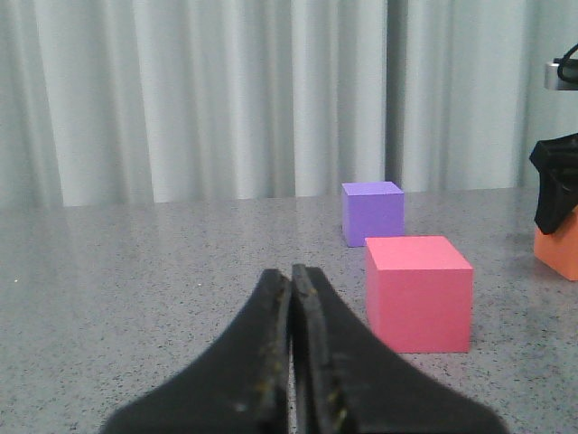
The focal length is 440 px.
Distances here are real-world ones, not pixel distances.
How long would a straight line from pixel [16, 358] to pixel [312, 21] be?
~562 millimetres
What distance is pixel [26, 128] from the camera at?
~723 millimetres
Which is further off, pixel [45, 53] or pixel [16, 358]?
pixel [45, 53]
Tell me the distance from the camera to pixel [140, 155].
~736 millimetres
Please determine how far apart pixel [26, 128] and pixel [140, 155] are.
~184 millimetres
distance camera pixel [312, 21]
~666 millimetres
